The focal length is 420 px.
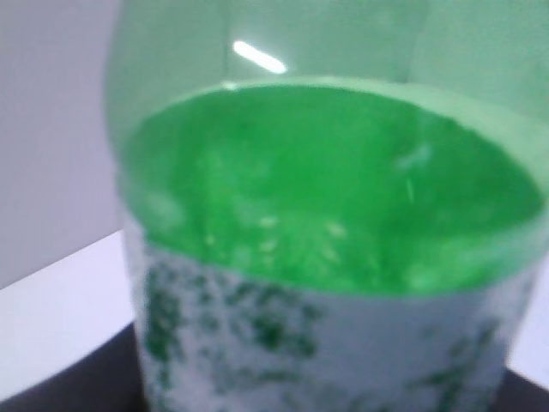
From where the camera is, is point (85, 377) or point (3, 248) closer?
point (85, 377)

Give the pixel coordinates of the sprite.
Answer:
(334, 223)

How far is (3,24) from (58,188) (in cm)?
10.6

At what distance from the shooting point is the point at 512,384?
7.2cm

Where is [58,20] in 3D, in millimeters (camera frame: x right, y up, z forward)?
(-126, 100, 245)

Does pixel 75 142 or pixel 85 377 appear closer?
pixel 85 377

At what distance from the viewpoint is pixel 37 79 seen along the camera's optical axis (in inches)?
9.84

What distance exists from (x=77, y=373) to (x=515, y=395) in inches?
2.80

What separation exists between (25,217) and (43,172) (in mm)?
31

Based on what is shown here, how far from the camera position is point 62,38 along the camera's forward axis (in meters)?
0.250

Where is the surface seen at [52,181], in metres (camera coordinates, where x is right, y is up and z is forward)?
(-0.150, 0.009, 0.283)

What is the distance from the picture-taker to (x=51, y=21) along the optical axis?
0.795ft

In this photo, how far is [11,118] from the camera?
0.249m

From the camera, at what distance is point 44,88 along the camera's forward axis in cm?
25.6

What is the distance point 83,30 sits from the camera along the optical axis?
25.9cm

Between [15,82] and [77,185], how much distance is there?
8.1cm

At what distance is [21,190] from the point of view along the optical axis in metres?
0.269
